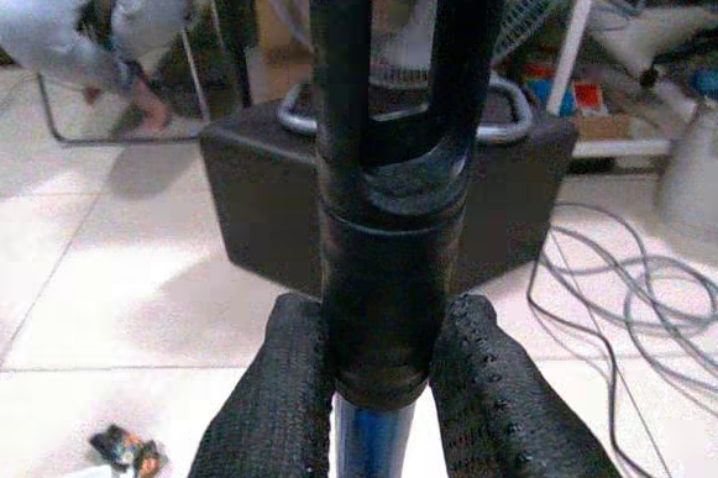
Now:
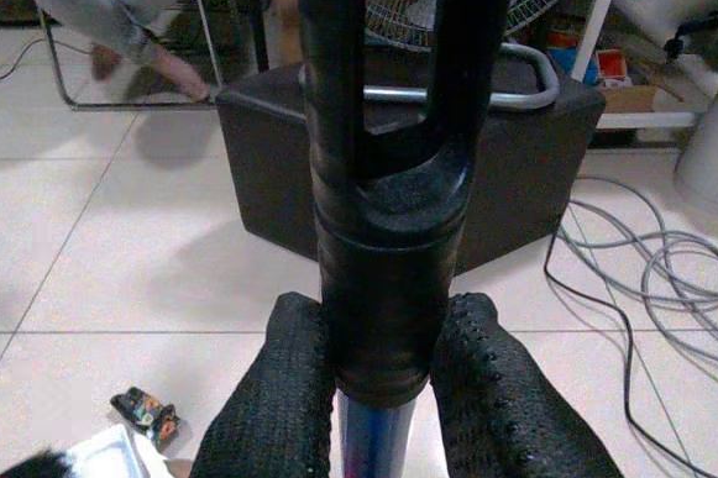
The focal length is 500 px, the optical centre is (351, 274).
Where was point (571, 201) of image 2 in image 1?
[552, 228]
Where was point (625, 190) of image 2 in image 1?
[606, 216]
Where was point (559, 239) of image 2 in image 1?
[541, 265]
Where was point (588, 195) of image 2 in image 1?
[569, 222]
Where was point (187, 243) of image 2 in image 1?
[172, 277]
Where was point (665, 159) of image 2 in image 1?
[643, 186]
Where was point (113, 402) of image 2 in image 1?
[91, 440]
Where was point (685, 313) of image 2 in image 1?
[668, 338]
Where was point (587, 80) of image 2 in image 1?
[564, 110]
